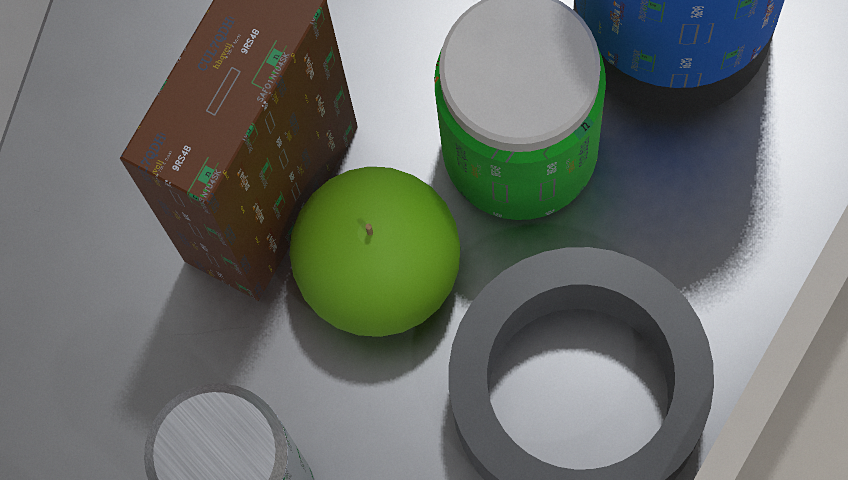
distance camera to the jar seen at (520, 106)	892 mm
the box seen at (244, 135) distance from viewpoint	840 mm
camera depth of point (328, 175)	1005 mm
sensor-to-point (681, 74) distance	953 mm
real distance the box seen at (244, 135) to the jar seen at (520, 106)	115 mm
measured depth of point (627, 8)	898 mm
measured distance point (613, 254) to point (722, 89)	95 mm
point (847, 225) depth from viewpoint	918 mm
